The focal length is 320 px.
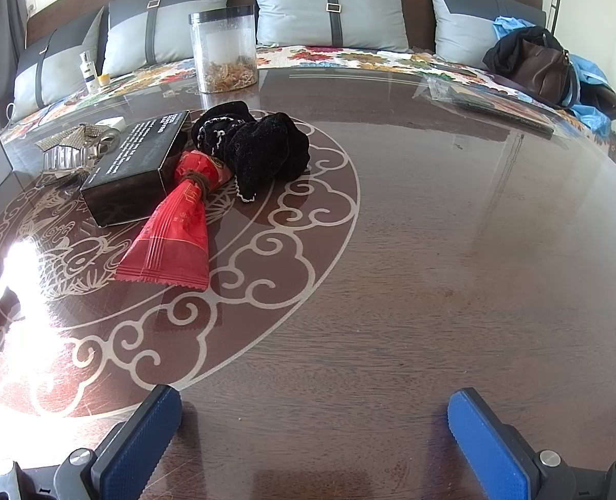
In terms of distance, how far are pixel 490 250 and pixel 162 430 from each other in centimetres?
18.4

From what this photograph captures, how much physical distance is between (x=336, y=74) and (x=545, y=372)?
0.445 m

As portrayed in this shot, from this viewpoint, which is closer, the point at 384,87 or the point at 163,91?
the point at 384,87

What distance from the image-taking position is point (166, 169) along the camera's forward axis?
16.9 centimetres

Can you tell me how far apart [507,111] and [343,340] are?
40.6 centimetres

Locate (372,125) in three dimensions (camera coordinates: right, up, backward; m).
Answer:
(0.058, 0.117, -0.274)

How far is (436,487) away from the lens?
8.1cm

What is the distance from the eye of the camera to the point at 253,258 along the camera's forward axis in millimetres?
157

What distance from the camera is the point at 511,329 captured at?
0.125 metres

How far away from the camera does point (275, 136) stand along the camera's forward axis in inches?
7.10

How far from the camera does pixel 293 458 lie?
0.301ft

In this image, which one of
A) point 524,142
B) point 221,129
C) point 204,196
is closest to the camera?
point 204,196

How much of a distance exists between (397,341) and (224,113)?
183 mm

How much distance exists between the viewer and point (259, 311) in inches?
5.31

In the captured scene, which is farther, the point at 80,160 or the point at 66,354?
the point at 80,160

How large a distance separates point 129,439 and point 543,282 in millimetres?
208

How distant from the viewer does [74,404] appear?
10.0 cm

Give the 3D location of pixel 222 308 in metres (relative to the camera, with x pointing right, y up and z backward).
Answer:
(-0.038, -0.026, -0.136)

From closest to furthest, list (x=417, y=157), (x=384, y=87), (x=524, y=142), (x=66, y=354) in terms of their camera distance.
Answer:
1. (x=66, y=354)
2. (x=417, y=157)
3. (x=524, y=142)
4. (x=384, y=87)

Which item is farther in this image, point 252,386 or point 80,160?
point 80,160

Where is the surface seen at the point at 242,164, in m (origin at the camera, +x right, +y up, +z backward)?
(-0.039, 0.052, -0.181)

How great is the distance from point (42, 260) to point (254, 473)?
0.198m

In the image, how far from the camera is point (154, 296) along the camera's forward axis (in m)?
0.141
